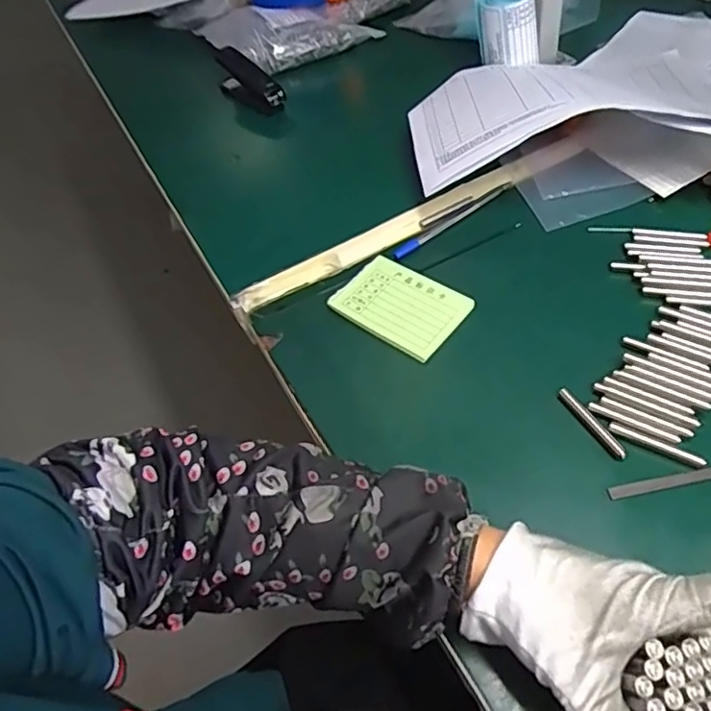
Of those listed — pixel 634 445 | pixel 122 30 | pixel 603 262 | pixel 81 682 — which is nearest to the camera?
pixel 81 682

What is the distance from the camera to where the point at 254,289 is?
0.523 metres

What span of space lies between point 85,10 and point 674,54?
1036mm

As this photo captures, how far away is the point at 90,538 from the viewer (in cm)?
28.5

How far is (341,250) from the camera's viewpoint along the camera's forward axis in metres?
0.543

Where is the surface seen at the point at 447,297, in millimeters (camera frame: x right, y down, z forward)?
(73, -46, 479)

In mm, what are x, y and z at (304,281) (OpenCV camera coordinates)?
(-43, -64, 528)

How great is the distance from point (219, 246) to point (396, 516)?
4.048 ft

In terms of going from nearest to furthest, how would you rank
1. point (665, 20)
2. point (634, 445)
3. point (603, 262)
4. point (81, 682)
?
1. point (81, 682)
2. point (634, 445)
3. point (603, 262)
4. point (665, 20)

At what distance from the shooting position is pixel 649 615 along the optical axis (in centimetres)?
26.5

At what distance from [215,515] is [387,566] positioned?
0.292 feet

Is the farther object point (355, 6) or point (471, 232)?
point (355, 6)

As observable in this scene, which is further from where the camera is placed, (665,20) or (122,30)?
(122,30)

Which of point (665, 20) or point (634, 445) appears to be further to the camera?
point (665, 20)

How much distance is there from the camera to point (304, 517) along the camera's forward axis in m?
0.316

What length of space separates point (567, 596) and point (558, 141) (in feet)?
1.533

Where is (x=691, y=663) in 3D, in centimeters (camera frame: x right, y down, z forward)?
(14.4, 13.1, 26.2)

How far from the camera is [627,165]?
55.6cm

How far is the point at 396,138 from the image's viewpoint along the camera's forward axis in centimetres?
98.5

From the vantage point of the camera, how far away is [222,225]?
1423 mm

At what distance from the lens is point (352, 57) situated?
818 mm

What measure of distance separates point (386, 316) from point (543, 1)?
426mm

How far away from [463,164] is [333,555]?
1.105 ft
